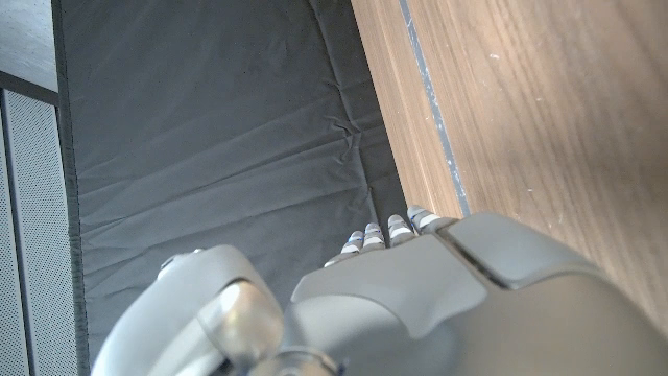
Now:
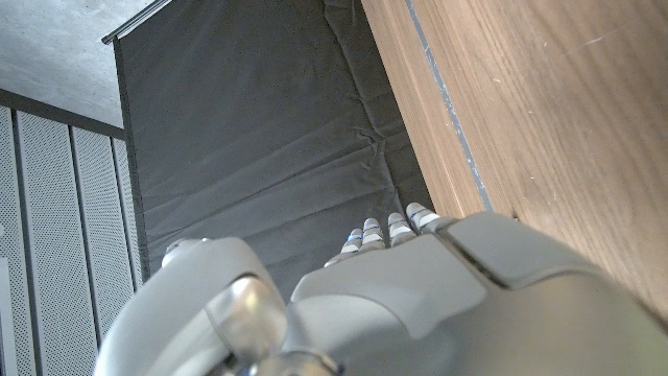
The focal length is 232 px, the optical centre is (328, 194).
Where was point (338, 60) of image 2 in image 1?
[315, 39]
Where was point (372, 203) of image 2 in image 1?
[343, 202]
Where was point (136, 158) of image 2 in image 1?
[72, 131]
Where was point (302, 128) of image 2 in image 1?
[270, 113]
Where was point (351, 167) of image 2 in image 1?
[322, 161]
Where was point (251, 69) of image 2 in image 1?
[215, 39]
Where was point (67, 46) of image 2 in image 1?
out of view
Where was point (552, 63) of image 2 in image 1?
[588, 18]
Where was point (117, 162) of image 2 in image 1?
hidden
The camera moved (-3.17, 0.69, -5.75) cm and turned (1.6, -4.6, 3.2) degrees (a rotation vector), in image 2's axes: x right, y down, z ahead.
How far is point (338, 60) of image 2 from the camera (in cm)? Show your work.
Same point in image 1: (315, 39)
Lens distortion: small, but non-square pixels can throw off triangulation
Depth ≈ 63.0 cm
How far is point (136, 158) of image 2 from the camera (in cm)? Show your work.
Same point in image 1: (72, 131)
Lens distortion: small
Corrected for the turn = (72, 131) rotated by (-1.6, 4.6, -3.2) degrees = (109, 155)
Shift in x = 109 − 136 = -27 px
Pixels from centre = 109 − 328 = -219 px
Depth = (focal length × move right − pixels from centre × move ahead) ÷ shift = (232 × (-3.17) − (-219) × (-5.75)) ÷ (-27) = (-735.44 − 1259.25) ÷ (-27) = -1994.69 ÷ (-27) = 73.9 cm
